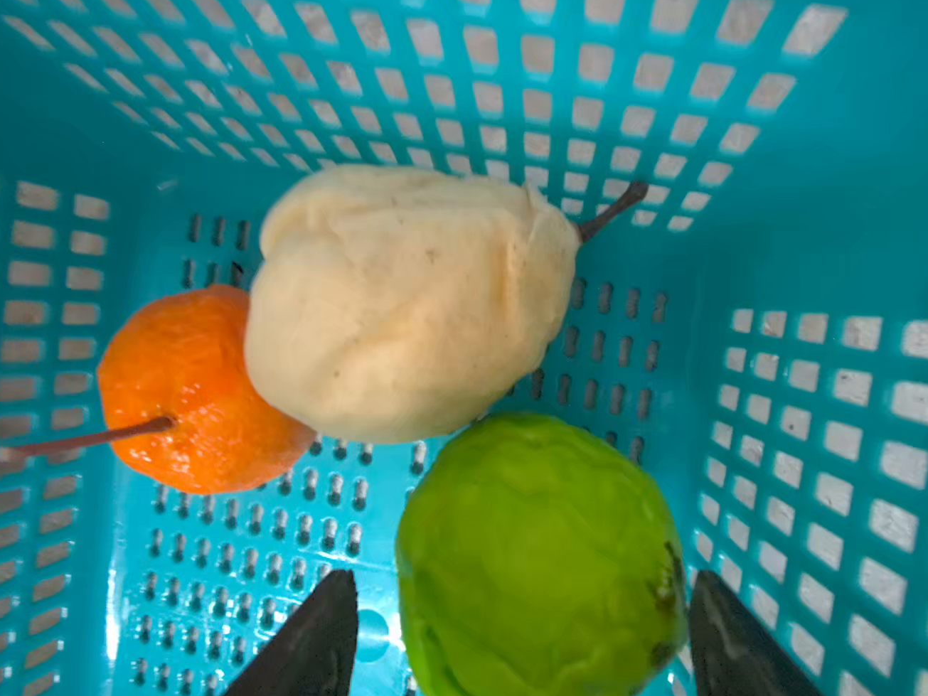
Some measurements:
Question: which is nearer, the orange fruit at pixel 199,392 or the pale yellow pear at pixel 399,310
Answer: The pale yellow pear.

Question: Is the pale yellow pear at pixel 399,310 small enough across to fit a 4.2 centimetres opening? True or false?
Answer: False.

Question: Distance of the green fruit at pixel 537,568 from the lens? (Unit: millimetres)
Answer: Around 89 millimetres.

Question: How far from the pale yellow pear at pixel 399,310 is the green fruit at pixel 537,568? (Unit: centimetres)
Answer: Around 5.4 centimetres.

